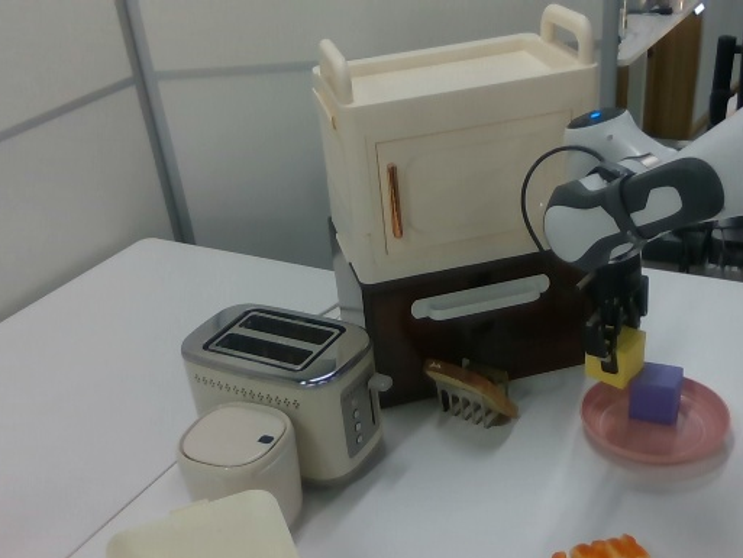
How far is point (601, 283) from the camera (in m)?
1.129
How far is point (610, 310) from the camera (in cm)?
114.9
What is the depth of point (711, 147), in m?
0.790
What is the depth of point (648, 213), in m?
0.855
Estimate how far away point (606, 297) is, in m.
1.138
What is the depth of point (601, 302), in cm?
114.6
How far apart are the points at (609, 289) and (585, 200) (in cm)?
22.9
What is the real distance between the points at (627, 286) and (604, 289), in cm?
2.9
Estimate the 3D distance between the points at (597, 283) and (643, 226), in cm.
26.7
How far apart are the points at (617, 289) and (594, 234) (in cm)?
21.3
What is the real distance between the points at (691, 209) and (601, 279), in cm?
31.6
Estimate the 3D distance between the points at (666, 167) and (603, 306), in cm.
34.9
